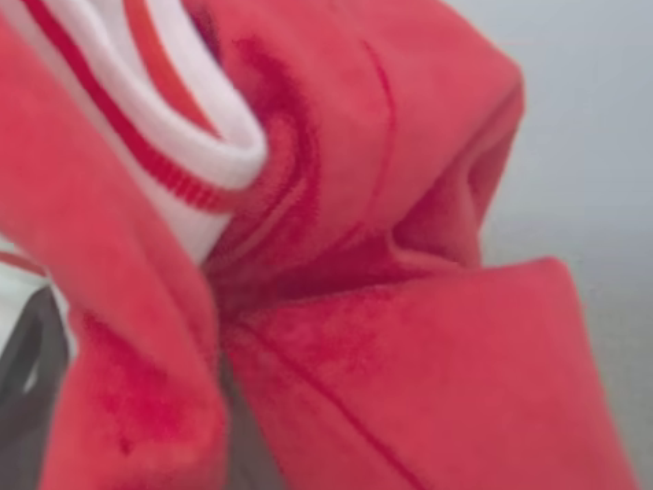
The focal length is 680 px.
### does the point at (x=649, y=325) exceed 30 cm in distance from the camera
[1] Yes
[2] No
[1]

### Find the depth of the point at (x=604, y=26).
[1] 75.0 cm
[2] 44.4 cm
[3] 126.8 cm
[2]

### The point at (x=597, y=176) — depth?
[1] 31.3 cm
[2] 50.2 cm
[2]

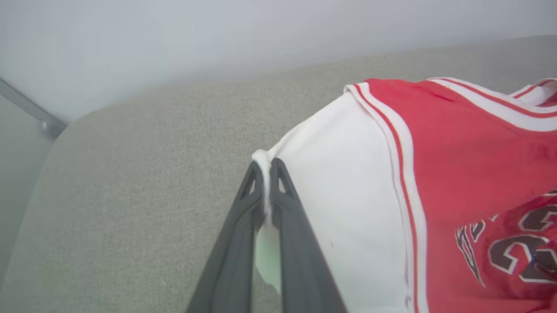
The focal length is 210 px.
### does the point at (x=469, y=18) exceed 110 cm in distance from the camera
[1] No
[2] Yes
[1]

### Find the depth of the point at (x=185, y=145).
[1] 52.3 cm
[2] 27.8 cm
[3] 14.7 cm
[2]

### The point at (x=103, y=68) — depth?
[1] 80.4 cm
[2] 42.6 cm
[2]

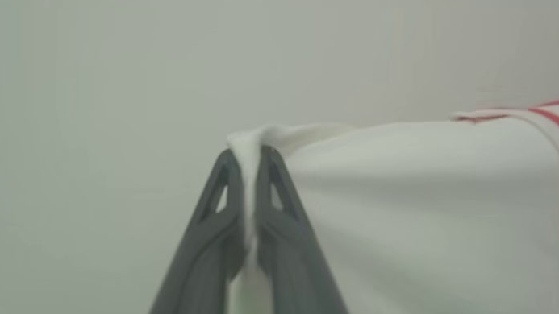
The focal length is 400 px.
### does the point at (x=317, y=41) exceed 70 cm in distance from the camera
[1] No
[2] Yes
[1]

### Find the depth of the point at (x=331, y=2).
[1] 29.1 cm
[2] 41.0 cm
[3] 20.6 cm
[2]

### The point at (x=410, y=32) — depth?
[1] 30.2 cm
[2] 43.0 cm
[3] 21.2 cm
[2]

